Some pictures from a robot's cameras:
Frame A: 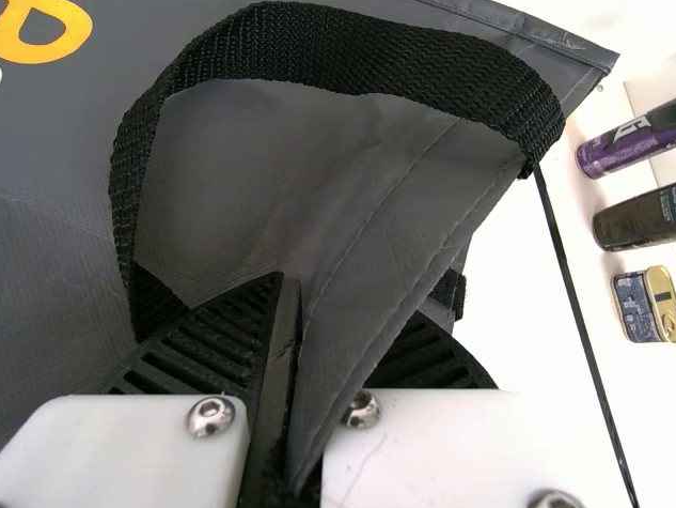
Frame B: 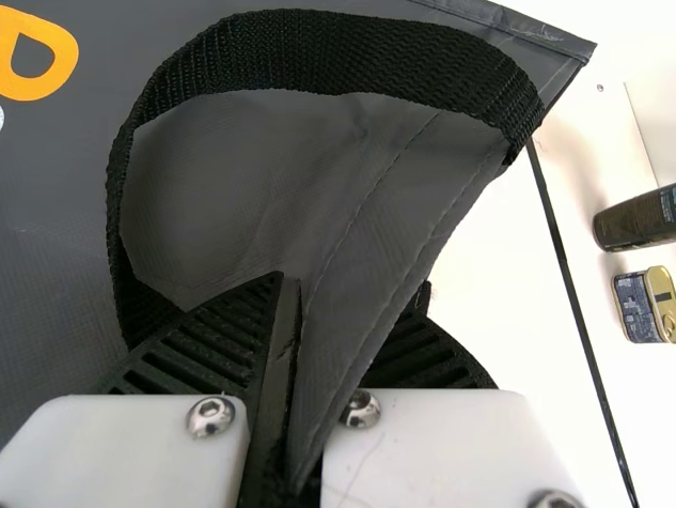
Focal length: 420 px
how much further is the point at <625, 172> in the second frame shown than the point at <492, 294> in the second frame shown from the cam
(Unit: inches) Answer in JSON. {"result_in": 7.4}
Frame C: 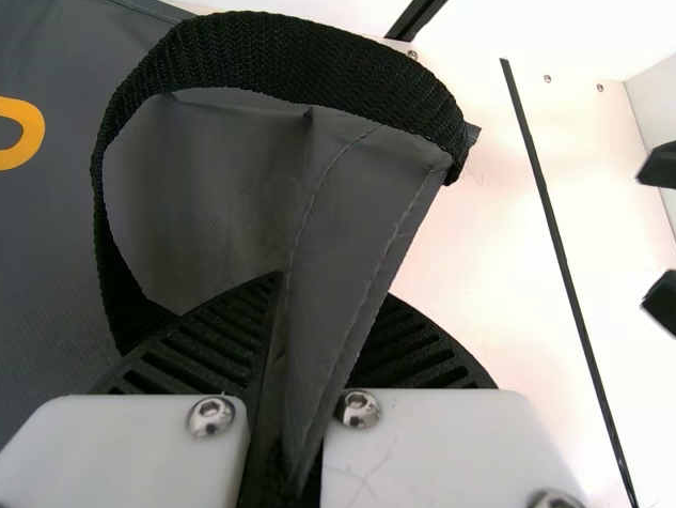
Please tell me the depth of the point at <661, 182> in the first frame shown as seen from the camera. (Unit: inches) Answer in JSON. {"result_in": 27.3}
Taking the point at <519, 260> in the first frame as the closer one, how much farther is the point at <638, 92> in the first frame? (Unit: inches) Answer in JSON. {"result_in": 8.1}
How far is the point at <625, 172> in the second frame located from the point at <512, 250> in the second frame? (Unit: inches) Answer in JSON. {"result_in": 12.6}
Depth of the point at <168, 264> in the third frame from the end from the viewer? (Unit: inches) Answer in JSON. {"result_in": 6.3}
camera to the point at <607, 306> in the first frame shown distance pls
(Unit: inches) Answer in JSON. {"result_in": 22.1}
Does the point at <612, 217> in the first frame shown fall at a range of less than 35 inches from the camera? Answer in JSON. {"result": true}
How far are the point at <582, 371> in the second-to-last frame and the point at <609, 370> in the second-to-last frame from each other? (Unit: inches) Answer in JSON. {"result_in": 2.2}
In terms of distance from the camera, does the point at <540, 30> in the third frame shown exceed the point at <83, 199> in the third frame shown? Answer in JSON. {"result": true}
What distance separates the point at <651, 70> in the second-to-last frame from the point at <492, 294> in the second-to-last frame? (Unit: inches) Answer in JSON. {"result_in": 21.4}
